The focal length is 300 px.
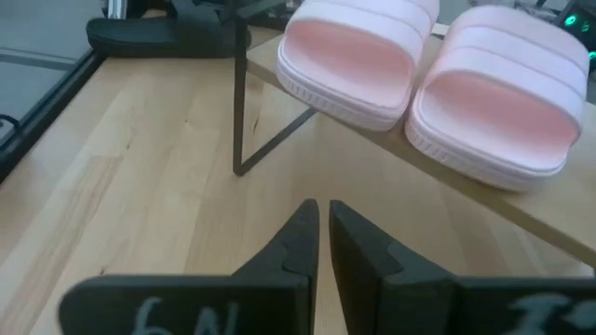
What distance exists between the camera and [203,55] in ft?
1.55

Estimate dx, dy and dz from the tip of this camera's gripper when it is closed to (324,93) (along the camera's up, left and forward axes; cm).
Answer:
(6.1, -0.4, 6.6)

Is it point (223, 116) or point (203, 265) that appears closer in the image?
point (203, 265)

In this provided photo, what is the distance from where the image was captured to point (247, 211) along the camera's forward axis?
31.0cm

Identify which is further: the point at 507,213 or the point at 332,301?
the point at 332,301

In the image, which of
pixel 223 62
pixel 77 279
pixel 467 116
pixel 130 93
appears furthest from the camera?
pixel 223 62

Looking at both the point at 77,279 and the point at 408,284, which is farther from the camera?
the point at 77,279

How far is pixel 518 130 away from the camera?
169 millimetres

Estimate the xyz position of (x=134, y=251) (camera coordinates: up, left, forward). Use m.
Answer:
(-0.075, 0.145, 0.263)

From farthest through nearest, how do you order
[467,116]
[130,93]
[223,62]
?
1. [223,62]
2. [130,93]
3. [467,116]

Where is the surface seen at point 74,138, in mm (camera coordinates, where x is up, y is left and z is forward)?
(31, 251, 332)

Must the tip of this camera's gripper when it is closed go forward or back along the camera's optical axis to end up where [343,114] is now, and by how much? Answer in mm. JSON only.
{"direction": "forward", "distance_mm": 70}

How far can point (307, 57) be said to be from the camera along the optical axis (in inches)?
7.48

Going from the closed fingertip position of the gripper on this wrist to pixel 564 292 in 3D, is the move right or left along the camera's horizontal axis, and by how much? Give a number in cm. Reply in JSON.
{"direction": "right", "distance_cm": 2.0}

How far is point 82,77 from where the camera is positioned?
396 millimetres

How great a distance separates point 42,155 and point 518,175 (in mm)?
415

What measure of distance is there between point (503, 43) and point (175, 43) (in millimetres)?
425

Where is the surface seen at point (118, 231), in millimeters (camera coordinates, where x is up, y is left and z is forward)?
(-59, 164, 272)

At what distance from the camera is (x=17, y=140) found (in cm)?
30.7

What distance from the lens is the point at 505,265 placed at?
0.32m

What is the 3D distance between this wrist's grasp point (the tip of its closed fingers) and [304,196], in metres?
0.23

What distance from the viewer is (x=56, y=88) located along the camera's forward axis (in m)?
0.37

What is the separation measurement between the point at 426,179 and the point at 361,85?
252mm

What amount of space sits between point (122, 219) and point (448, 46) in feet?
0.99

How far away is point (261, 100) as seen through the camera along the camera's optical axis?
437 mm

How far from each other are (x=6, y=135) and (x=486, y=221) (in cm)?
53.6

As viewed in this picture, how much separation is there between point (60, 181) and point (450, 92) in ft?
1.15
